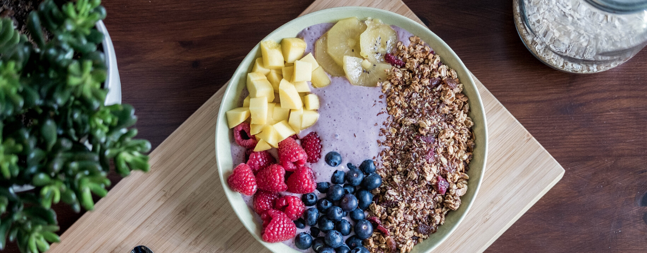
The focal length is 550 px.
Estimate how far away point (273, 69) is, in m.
0.404
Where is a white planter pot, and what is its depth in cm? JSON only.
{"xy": [108, 83], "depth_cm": 33.1}
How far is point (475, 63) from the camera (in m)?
0.438
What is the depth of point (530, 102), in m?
0.439
